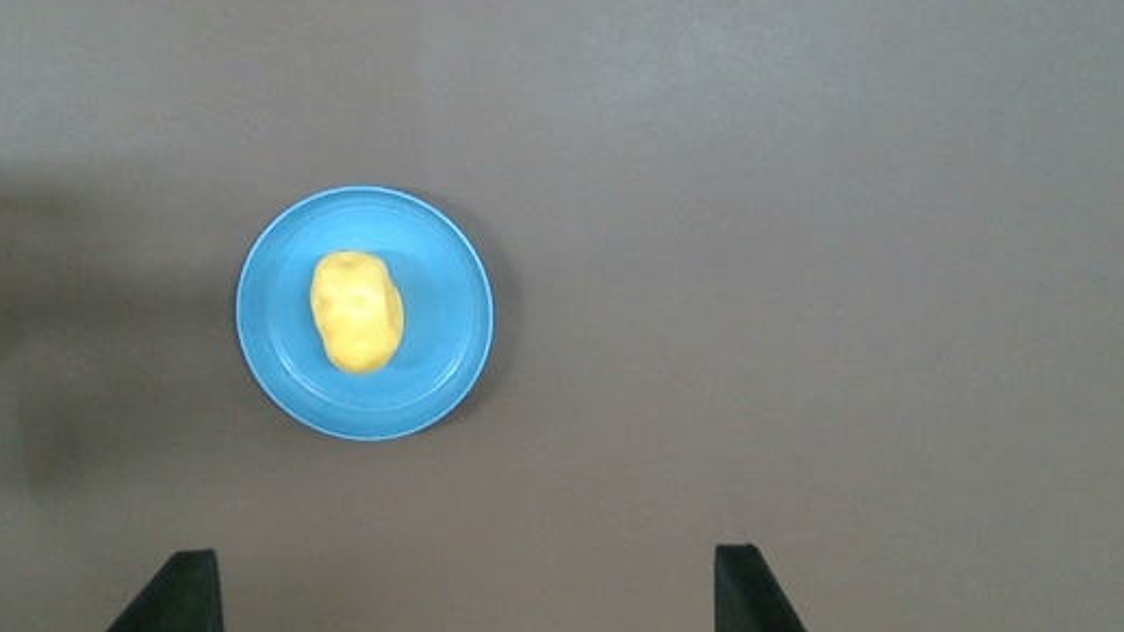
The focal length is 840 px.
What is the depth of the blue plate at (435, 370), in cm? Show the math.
True span ≈ 19.5 cm
Opposite edges: (237, 313), (491, 313)
Span in the image = 491 - 237 = 254 px
Distance = focal length · true span / span in the image = 840 · 19.5 / 254 = 64.5 cm
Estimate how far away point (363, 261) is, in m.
0.62
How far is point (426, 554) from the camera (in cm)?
68.5
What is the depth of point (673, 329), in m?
0.66
